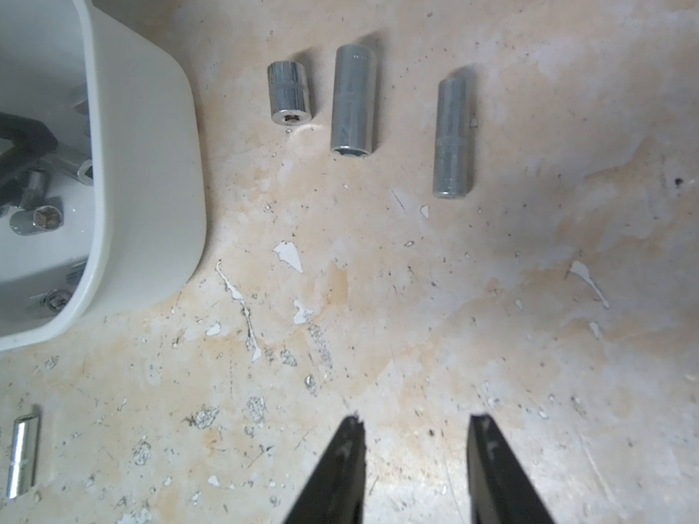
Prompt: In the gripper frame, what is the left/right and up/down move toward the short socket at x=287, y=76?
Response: 5.9 centimetres to the left; 6.7 centimetres up

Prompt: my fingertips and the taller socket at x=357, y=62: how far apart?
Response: 14.6 centimetres

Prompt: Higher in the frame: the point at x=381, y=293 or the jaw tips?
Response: the point at x=381, y=293

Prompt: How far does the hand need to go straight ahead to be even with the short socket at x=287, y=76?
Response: 13.3 centimetres

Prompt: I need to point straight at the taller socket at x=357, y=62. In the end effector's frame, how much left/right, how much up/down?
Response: 2.3 centimetres to the left; 7.4 centimetres up

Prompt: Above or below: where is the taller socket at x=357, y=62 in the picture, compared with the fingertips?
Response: above

